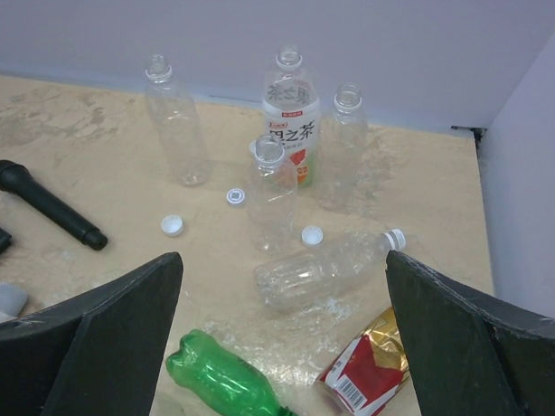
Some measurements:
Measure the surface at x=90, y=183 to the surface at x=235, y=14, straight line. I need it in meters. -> The distance is about 0.366 metres.
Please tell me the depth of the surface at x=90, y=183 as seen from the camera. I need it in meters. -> It's about 0.598 metres away.
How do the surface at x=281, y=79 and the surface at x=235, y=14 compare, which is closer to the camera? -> It's the surface at x=281, y=79.
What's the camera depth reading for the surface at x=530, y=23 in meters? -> Estimated at 0.503 metres.
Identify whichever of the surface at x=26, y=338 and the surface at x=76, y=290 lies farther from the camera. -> The surface at x=76, y=290 lies farther out.
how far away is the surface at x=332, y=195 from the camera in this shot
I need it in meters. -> Close to 0.540 metres.
